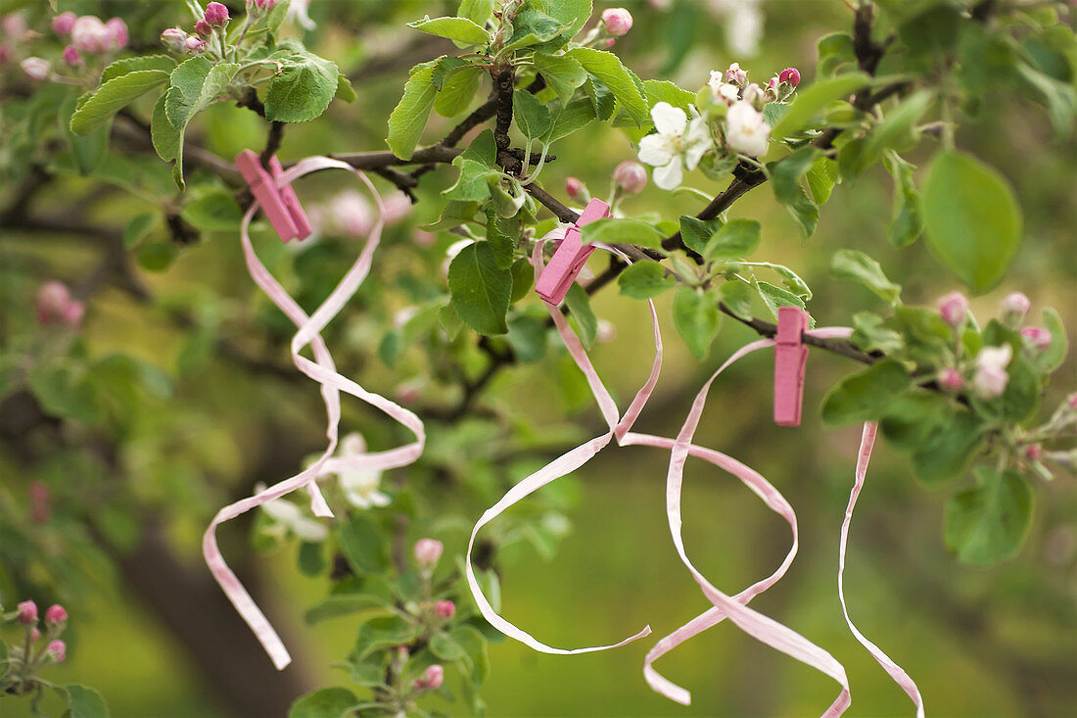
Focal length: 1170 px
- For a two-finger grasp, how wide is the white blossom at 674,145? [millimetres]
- roughly 25 mm
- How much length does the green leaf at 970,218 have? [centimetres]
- I'd say 3.6 cm.
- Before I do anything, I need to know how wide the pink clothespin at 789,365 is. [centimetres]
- Maybe 0.9 cm.
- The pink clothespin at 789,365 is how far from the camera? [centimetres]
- Its depth is about 35.4 cm.
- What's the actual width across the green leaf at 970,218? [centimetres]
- Roughly 2.4 cm.
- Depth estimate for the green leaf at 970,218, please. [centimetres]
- 29.2 cm, roughly.
